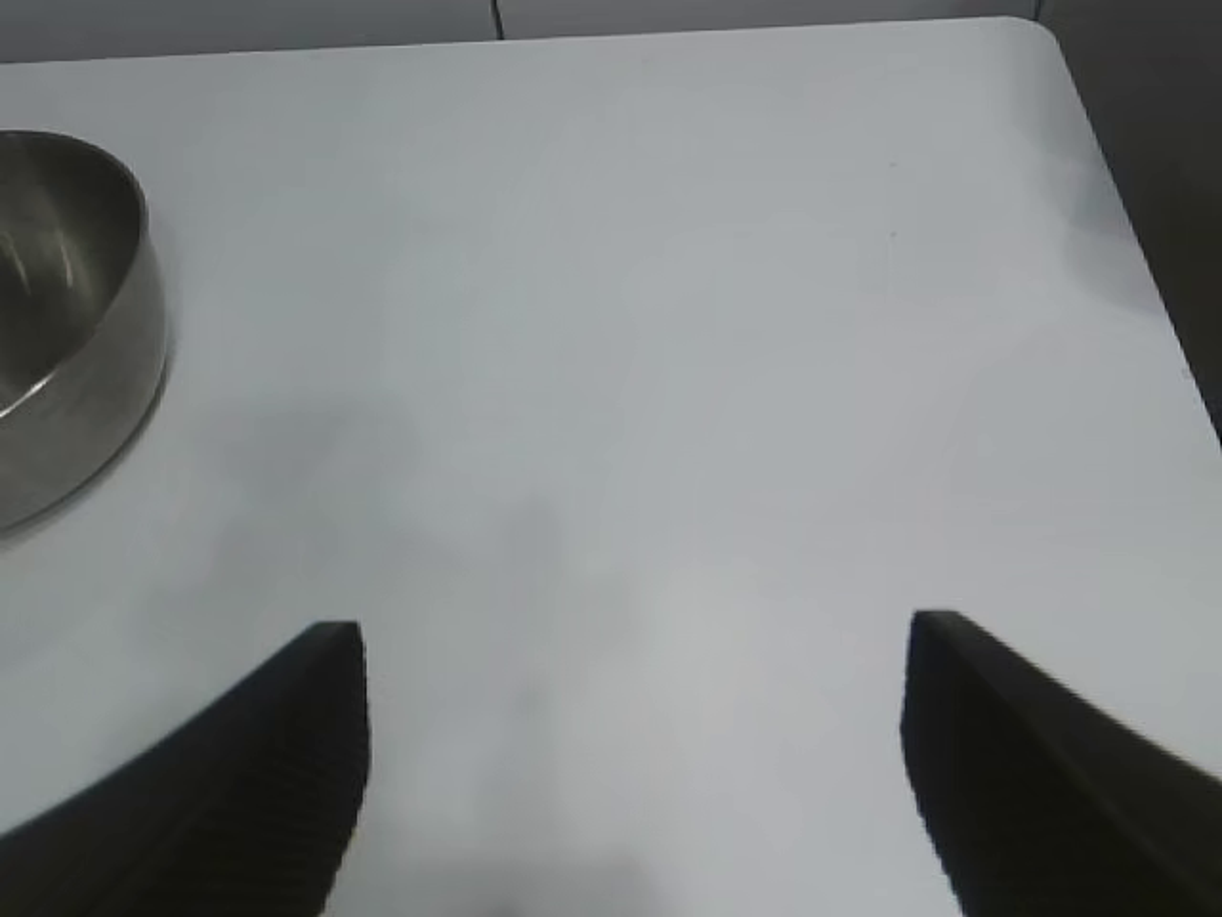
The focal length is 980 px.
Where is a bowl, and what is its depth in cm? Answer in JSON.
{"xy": [73, 363], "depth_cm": 35.9}
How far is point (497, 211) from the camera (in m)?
0.51
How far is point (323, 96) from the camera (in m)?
0.58
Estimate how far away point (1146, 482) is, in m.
0.39
